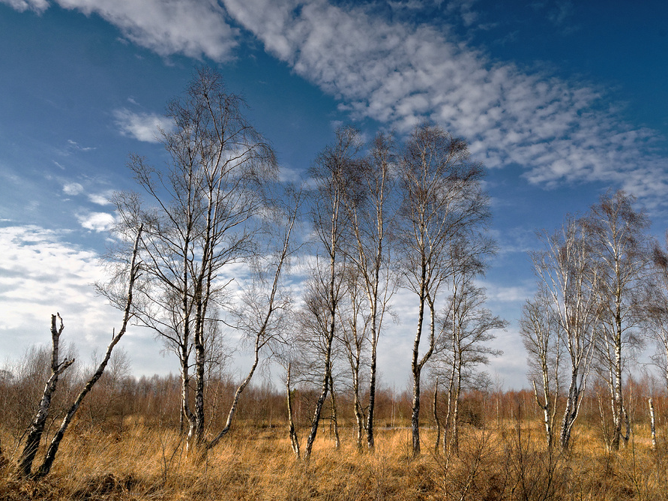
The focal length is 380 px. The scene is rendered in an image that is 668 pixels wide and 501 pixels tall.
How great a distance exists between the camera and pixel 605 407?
29604 millimetres

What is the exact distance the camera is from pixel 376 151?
13924mm

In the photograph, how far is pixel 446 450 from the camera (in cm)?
896

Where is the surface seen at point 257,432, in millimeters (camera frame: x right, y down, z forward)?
(-5713, 13551, 28068)

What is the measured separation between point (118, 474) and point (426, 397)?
3533 centimetres

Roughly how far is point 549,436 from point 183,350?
15680 millimetres

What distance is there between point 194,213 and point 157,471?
20.0ft

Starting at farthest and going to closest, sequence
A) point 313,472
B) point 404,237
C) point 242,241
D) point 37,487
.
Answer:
point 404,237 > point 242,241 > point 313,472 > point 37,487

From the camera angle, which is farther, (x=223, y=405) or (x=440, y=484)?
(x=223, y=405)

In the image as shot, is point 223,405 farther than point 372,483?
Yes

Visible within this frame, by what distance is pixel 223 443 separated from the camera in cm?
981

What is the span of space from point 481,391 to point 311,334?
43.8 feet

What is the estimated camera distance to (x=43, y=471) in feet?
19.2

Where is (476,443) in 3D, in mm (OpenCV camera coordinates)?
(2396, 3247, 6323)

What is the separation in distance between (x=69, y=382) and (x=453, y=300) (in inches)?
787

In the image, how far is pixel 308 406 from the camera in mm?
18991

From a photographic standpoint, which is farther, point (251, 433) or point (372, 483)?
point (251, 433)

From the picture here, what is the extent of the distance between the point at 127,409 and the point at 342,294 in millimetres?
30653

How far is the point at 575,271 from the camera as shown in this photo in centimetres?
1694

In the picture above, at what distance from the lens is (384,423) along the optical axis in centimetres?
4146

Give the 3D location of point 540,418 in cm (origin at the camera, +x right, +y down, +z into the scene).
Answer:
(1214, 987, 2203)

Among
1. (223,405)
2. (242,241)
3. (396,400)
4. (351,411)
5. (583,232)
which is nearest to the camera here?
(242,241)

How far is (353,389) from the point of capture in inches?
648
